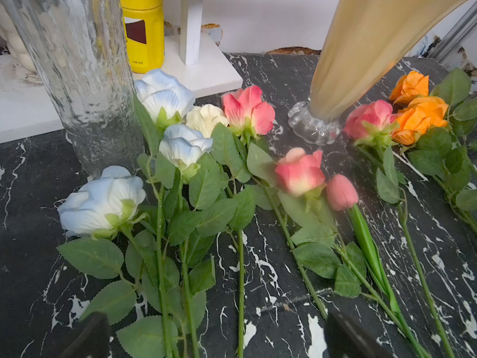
Query: Checking alignment with the white rose stems @ (182,314): does the arm go left or right?
Result: Left.
Query: Tell me the along-axis distance from the gripper's tips to the white rose stems @ (182,314). A rough figure will do.
Result: Roughly 0.09 m.
